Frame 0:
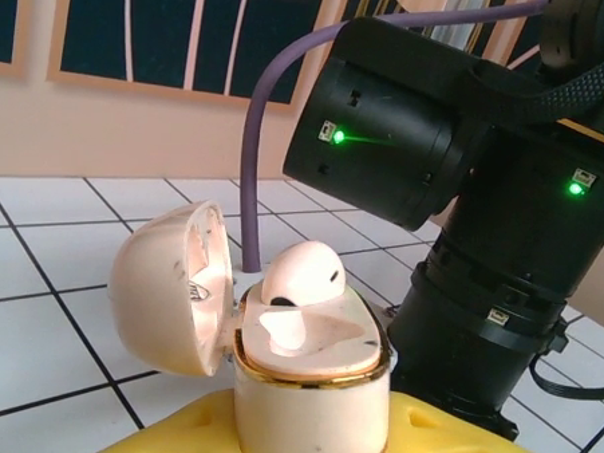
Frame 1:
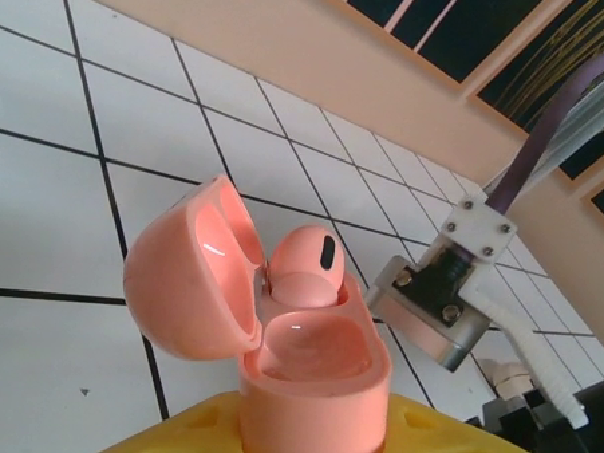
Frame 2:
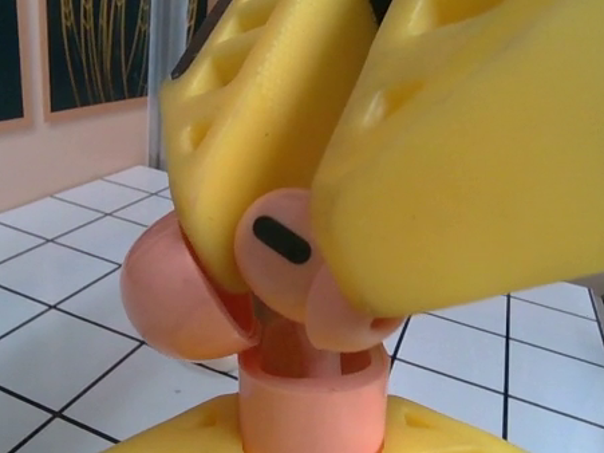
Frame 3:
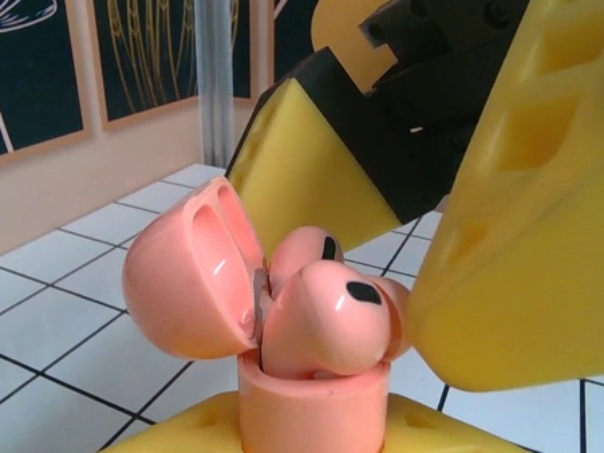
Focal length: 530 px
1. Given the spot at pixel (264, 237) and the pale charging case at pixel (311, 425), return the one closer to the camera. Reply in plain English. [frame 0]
Should be the pale charging case at pixel (311, 425).
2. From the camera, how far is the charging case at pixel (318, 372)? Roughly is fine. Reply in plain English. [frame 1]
I'd estimate 8 cm.
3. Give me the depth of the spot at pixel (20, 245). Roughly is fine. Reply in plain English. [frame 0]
I'd say 42 cm.
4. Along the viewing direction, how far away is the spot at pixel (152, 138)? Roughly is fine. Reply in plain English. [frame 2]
I'd say 90 cm.
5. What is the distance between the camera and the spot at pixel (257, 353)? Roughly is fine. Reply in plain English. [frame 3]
Depth: 7 cm.
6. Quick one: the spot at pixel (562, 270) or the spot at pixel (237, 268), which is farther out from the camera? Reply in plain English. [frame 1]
The spot at pixel (562, 270), I'd say.
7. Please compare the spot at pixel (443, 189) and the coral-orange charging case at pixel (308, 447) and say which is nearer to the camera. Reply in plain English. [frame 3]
The coral-orange charging case at pixel (308, 447) is closest.
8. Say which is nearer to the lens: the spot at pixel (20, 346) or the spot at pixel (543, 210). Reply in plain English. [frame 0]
The spot at pixel (543, 210) is nearer.
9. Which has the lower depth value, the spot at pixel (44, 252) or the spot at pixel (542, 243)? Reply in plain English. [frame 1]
It's the spot at pixel (44, 252).
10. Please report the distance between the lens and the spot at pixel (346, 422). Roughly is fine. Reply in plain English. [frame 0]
That's 7 cm.
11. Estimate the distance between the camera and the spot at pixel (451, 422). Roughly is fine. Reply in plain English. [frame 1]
Looks like 8 cm.
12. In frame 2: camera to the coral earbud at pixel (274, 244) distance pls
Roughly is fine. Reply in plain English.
The depth is 6 cm.
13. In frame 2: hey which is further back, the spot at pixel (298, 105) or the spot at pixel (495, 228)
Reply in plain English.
That would be the spot at pixel (298, 105).
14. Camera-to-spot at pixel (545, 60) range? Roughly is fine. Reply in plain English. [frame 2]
Somewhere near 5 cm.
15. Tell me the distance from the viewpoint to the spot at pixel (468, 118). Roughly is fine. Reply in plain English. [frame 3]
About 15 cm from the camera.
